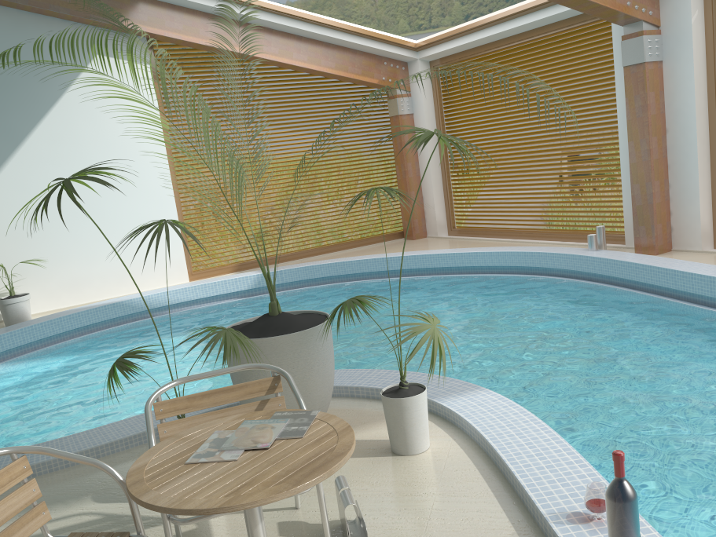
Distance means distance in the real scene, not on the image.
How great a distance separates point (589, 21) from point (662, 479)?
702cm

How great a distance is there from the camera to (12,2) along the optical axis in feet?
29.8

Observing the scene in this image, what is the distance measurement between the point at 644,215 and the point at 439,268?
300cm

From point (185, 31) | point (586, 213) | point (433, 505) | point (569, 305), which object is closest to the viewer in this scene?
point (433, 505)

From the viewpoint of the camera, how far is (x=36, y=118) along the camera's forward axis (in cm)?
956

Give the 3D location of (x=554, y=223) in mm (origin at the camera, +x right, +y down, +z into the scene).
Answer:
(4706, -1081, 16658)

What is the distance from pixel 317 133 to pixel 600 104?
4.86m

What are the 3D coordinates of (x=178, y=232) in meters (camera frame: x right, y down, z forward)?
(-0.80, -0.16, 3.12)

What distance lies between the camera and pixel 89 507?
3539 millimetres

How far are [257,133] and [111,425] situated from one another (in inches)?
82.4

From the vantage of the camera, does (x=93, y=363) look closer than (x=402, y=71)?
Yes

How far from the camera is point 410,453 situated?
3.63 metres

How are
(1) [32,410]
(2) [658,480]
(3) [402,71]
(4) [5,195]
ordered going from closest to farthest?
(2) [658,480]
(1) [32,410]
(4) [5,195]
(3) [402,71]

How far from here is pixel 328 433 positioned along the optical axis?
2206mm

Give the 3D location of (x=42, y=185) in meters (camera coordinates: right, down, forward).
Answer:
(-4.33, -1.14, 9.65)

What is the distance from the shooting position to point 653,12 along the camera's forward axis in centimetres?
778

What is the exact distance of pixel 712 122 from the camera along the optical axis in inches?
306

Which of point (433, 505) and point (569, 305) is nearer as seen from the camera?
point (433, 505)

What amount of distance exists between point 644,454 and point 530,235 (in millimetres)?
7004

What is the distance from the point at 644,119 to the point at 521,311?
268cm

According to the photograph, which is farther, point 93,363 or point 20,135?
point 20,135

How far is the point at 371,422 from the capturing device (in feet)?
13.7

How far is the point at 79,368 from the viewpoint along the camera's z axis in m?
7.47
